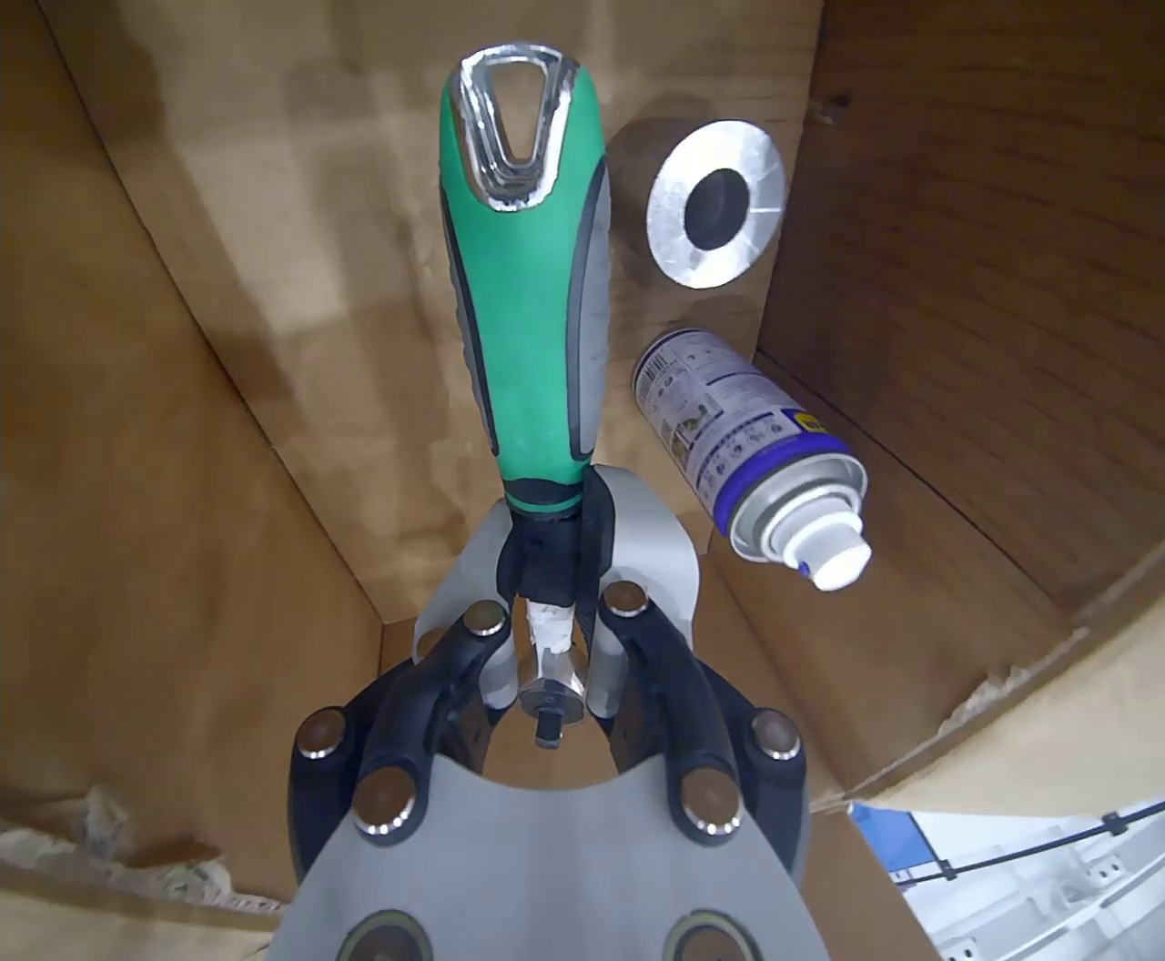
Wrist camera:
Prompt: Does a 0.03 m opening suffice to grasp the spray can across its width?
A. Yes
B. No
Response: B.

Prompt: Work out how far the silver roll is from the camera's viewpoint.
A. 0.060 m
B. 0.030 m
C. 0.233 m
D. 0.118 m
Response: D.

